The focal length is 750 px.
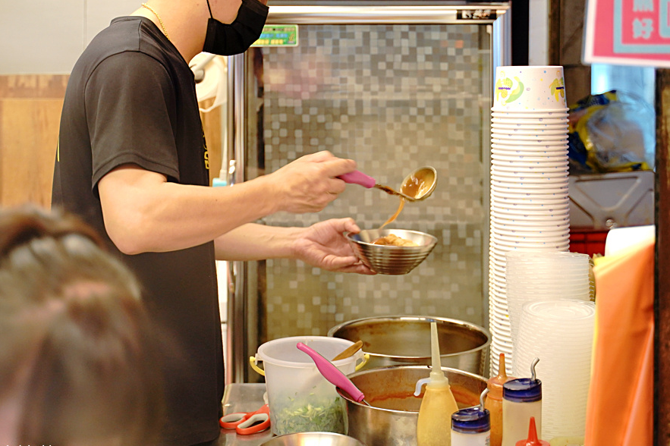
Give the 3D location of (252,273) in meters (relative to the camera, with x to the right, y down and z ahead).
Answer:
(-0.29, 0.18, 2.64)

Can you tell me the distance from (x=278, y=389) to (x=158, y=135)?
1.62ft

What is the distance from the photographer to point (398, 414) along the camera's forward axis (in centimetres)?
118

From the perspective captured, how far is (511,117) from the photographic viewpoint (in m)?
1.48

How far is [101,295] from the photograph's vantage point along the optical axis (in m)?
0.83

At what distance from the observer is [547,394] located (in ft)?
3.52

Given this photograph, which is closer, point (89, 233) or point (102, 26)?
point (89, 233)

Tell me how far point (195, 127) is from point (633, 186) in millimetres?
1543

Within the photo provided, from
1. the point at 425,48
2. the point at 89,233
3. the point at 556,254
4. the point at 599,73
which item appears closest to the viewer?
the point at 89,233

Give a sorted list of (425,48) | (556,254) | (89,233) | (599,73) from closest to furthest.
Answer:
(89,233) → (556,254) → (425,48) → (599,73)

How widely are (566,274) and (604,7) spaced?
68 cm

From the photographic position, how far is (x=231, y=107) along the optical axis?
254cm

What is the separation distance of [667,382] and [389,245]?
0.96 metres

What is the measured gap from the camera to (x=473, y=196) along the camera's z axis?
2.61m

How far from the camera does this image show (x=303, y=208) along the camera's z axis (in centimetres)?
143

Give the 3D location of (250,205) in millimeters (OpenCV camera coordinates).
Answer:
(-153, -31, 1360)

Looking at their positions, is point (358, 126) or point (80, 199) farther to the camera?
point (358, 126)

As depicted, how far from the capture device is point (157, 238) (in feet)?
4.23

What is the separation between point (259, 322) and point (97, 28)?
1269mm

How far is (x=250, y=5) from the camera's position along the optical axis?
1.69 m

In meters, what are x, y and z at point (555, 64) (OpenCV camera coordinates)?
(0.78, -0.56, 2.64)

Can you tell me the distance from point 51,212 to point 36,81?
2.16m

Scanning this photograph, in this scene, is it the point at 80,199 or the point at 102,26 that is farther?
the point at 102,26
